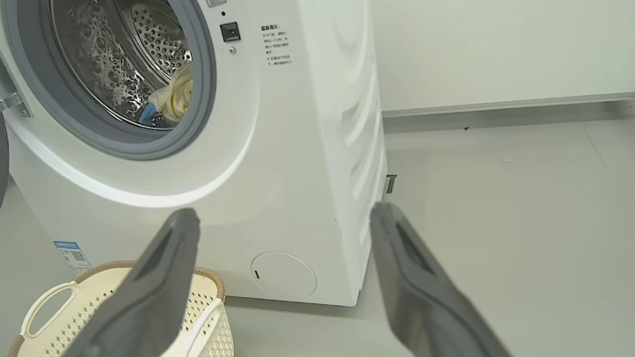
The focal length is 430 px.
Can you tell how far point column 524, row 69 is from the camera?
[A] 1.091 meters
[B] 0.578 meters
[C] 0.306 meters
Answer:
A
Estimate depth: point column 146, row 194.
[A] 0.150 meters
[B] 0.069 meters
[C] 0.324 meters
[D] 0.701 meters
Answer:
D
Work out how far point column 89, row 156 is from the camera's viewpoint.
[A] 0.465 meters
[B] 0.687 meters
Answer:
B
